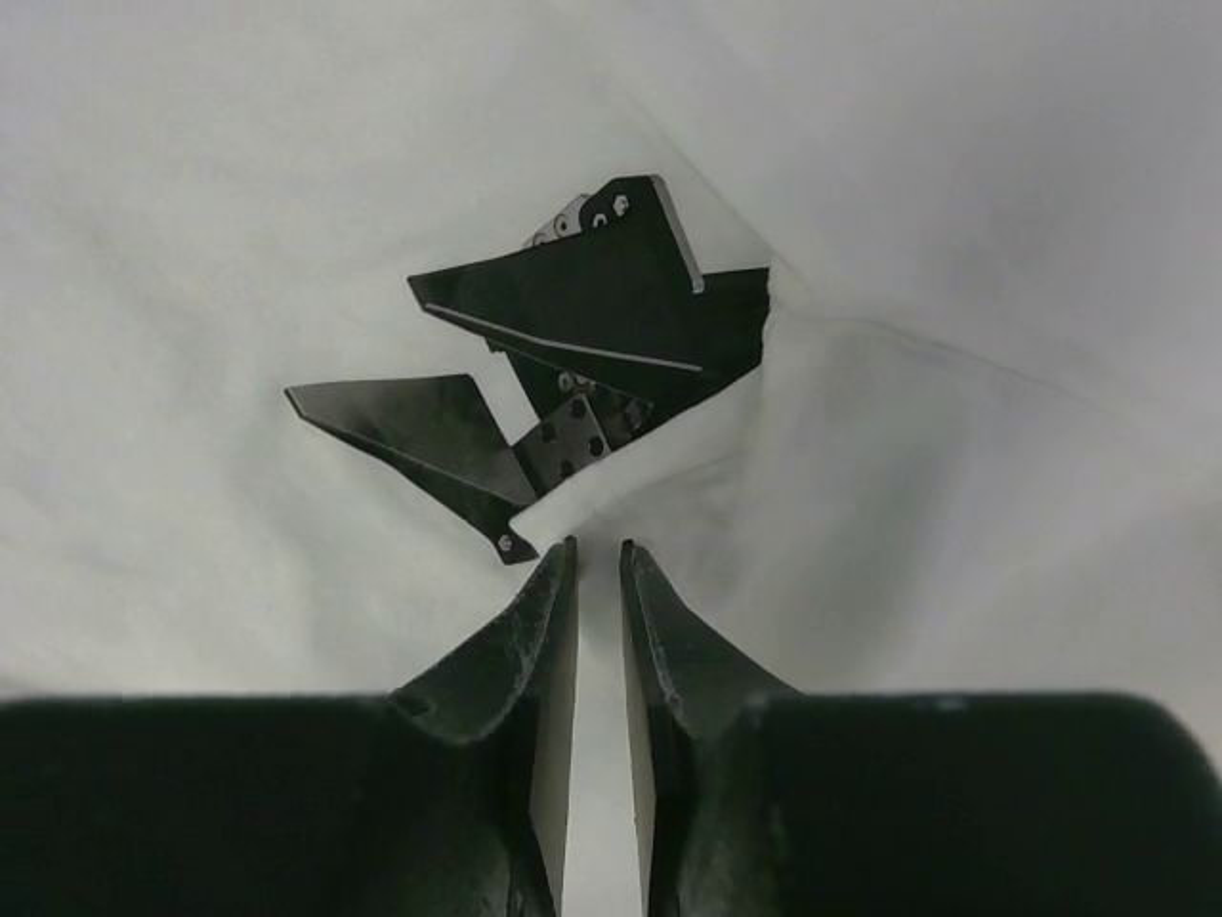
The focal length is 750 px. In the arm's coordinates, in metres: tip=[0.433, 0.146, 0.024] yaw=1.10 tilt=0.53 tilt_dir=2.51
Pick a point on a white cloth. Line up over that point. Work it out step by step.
White cloth: at (957, 488)
Going straight down, the gripper lands at: (594, 544)
Gap right in the picture ≈ 0.078 m
Gap up in the picture ≈ 0.010 m
Picture right, in the arm's axes = (cos(yaw), sin(yaw)) = (cos(1.10), sin(1.10)) = (0.454, 0.891)
Picture up, in the arm's axes = (-sin(yaw), cos(yaw)) = (-0.891, 0.454)
Move = gap right × picture right + gap up × picture up = 0.078 × (0.454, 0.891) + 0.010 × (-0.891, 0.454) = (0.027, 0.074) m
Goal = tip + move = (0.433, 0.146) + (0.027, 0.074) = (0.460, 0.220) m
Distance to move = √(0.027² + 0.074²) = 0.079 m
Lined up before moving (within 0.02 m)? 0.079 ≥ 0.02, so no
